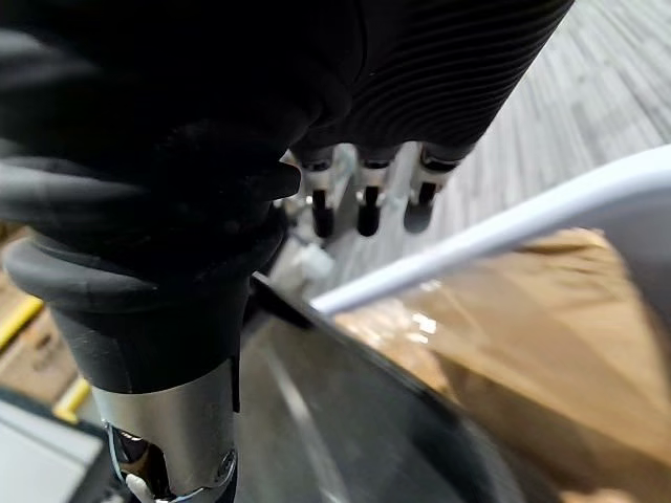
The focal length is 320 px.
The point at [655, 353] appears at a camera distance of 0.129 m.
In camera coordinates, the point at [591, 152] has a depth of 0.728 m.
The point at [128, 388] has a depth from the camera of 0.072 m.
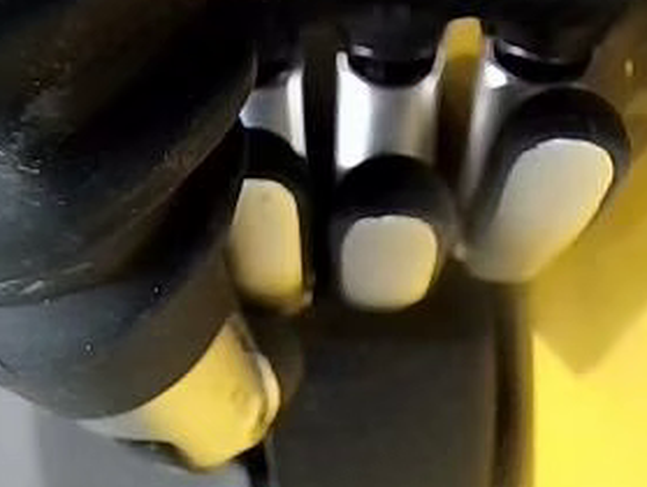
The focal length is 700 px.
The point at [425, 156] appears at a camera distance of 0.114 m.
In camera coordinates, the housing at [381, 474] has a depth of 0.145 m.
The point at [460, 172] has a depth from the camera of 0.117 m.
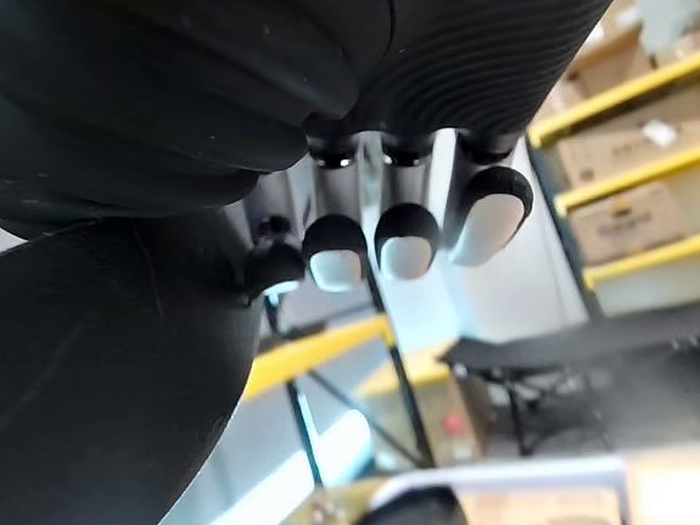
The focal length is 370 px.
The point at [27, 492] appears at a camera distance of 0.065 m.
In camera coordinates, the point at [692, 87] has a depth of 1.091 m.
The point at [365, 0] has a depth from the camera of 0.052 m.
